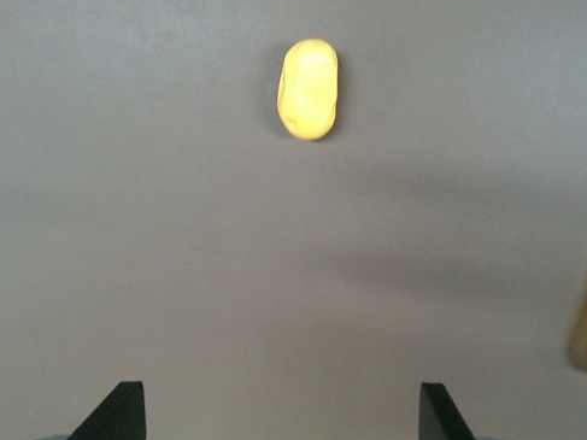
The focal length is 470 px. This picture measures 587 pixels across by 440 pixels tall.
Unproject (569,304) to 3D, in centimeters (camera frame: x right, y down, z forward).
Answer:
(31.6, 9.6, 51.5)

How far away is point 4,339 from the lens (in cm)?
57.1

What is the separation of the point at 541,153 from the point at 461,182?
0.088 metres

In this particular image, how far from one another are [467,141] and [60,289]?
48.6 centimetres

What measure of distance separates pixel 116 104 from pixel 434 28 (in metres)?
0.334

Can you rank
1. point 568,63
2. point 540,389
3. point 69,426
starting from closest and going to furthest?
point 568,63
point 540,389
point 69,426

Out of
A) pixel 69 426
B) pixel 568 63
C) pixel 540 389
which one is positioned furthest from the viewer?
pixel 69 426

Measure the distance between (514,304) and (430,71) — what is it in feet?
0.904

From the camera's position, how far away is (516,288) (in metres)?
0.516

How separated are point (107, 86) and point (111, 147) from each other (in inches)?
2.48

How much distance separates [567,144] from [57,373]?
2.116ft

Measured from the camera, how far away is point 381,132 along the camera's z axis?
0.487 m

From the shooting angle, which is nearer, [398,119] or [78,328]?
[398,119]

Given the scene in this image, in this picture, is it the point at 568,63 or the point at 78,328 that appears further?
the point at 78,328

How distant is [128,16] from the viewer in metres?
0.478

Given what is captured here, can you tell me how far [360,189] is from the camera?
1.648 feet

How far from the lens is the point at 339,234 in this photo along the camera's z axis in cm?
51.5

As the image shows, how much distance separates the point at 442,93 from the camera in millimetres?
474

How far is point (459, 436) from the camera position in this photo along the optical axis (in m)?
0.114

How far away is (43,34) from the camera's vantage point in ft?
1.596

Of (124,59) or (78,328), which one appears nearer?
(124,59)

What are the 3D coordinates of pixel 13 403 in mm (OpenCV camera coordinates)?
(-354, 232, 593)

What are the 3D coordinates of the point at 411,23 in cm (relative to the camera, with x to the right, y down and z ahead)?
(11.7, -19.4, 46.2)
